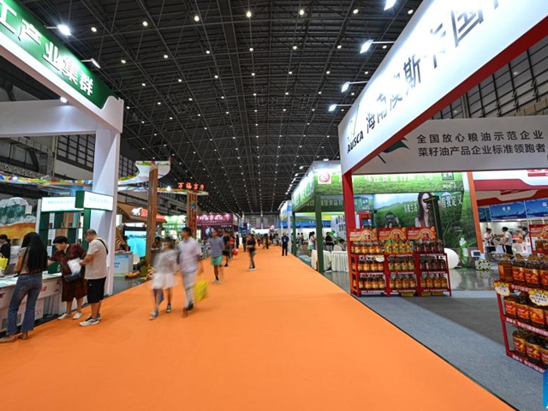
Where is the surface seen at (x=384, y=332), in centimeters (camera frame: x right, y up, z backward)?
(141, -164, -349)

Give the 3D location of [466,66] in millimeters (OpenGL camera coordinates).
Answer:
(1603, 1170, -2333)

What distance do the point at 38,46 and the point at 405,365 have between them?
5.98 m

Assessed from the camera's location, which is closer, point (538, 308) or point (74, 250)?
point (538, 308)

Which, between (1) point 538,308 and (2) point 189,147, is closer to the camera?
(1) point 538,308

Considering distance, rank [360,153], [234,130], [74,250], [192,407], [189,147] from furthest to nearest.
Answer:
[189,147] > [234,130] > [360,153] > [74,250] > [192,407]

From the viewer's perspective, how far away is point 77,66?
4445 millimetres

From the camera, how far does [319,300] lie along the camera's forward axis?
205 inches

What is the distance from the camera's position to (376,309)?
15.1ft

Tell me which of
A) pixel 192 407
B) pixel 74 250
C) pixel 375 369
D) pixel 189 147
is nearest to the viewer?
pixel 192 407

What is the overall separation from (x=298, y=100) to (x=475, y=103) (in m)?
8.86

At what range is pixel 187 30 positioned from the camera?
9310 mm

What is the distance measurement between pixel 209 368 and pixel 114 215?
14.9 ft

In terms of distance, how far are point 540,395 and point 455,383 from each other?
1.72 feet

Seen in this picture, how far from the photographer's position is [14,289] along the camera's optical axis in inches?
121

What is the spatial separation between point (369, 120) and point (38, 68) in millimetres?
5141

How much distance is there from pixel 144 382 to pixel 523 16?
12.8 feet

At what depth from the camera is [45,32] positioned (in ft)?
12.0

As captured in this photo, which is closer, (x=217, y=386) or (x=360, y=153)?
(x=217, y=386)

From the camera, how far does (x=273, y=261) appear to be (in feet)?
42.2

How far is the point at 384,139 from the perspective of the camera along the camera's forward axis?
4066mm

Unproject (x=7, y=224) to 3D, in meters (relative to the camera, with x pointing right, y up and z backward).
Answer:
(-8.74, -0.63, -7.99)

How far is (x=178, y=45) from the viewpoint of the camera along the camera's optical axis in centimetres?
959
